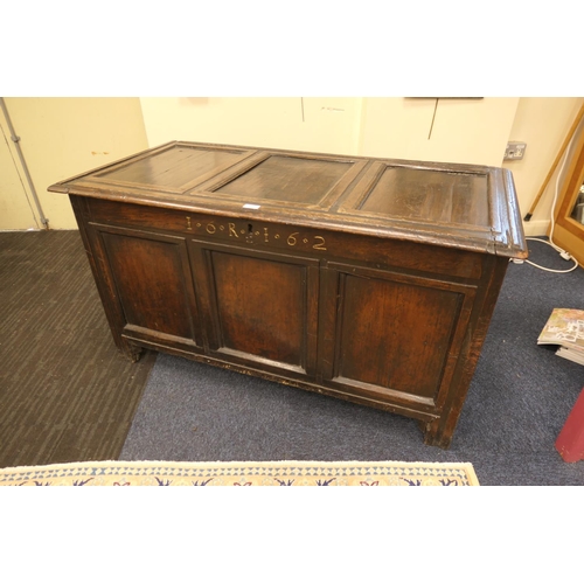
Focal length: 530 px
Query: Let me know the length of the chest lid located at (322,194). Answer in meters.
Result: 1.20
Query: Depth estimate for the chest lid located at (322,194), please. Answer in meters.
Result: 1.35
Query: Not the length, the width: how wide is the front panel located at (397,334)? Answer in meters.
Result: 0.35
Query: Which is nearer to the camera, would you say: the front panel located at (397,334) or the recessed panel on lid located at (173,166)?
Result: front panel
